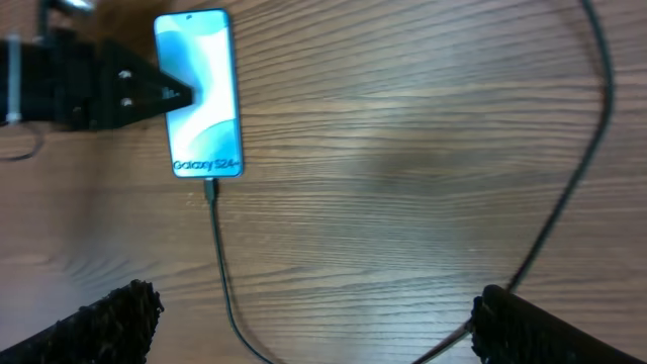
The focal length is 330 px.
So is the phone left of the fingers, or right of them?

From what I can see, left.

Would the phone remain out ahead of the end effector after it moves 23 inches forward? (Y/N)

N

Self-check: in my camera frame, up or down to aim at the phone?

Go up to aim at the phone.

